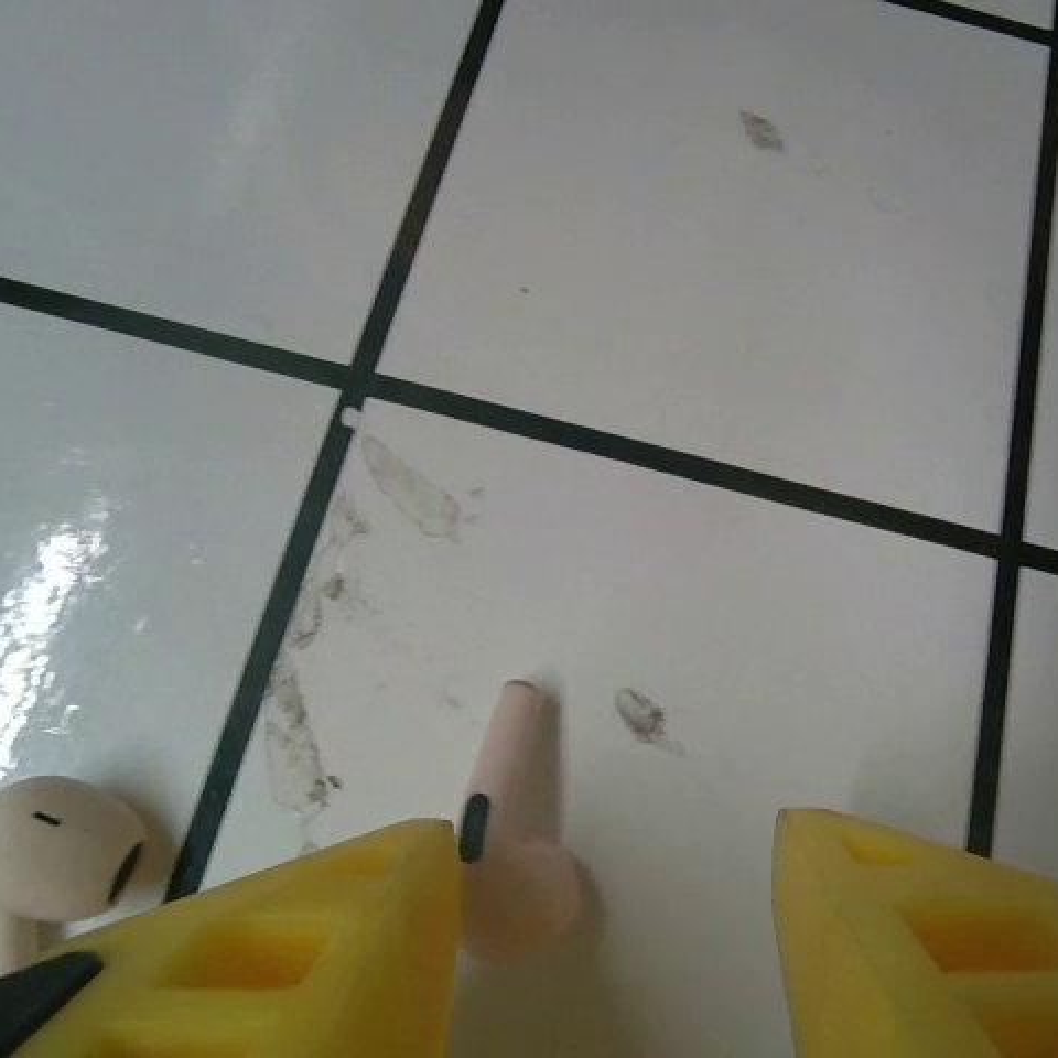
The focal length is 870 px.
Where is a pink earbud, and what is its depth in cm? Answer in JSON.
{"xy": [514, 871], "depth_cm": 10.5}
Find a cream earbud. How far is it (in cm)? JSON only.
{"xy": [38, 851], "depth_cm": 9.7}
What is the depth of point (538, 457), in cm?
12.7
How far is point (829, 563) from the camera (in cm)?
12.7
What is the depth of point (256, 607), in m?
0.117
